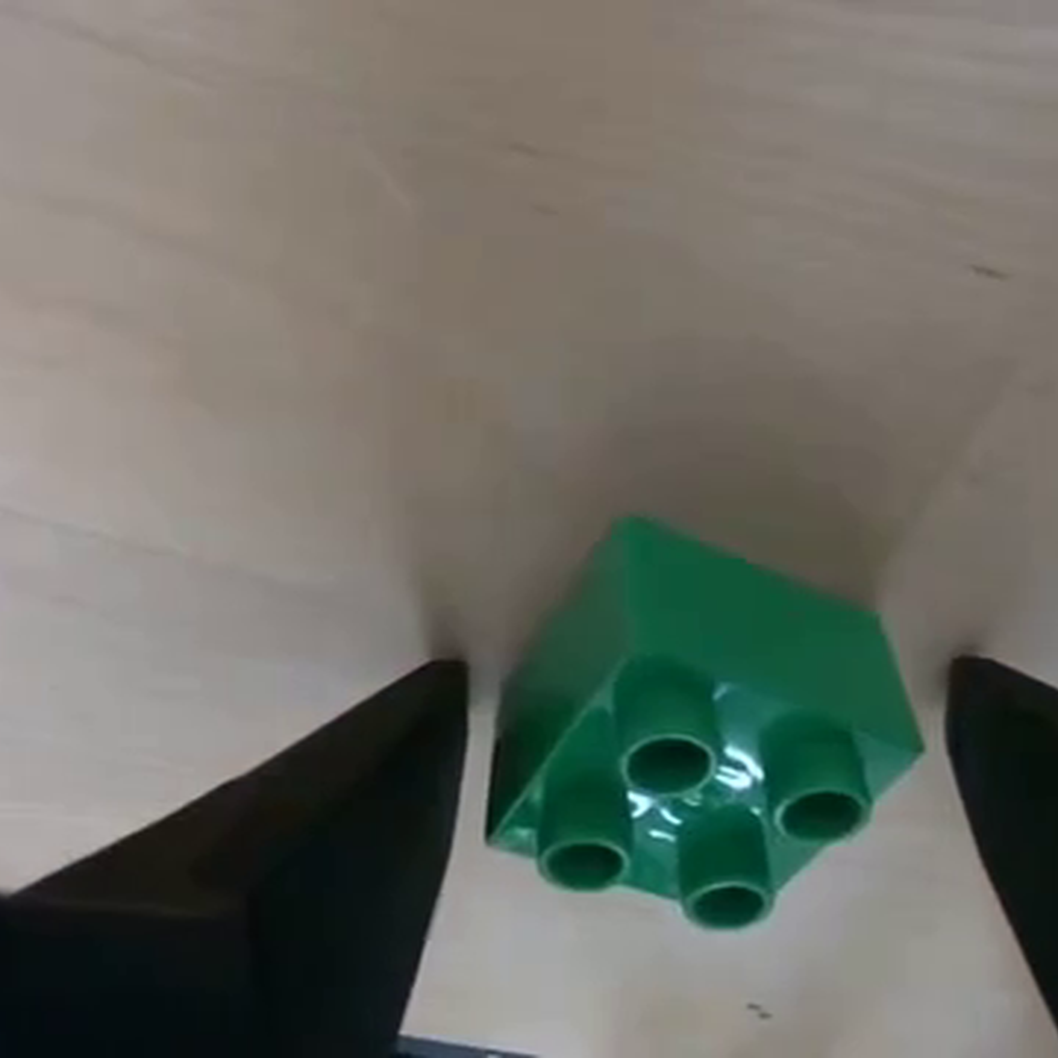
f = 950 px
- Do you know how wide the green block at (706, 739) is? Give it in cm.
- 3.8 cm.
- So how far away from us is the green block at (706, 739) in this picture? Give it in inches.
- 3.3 in.
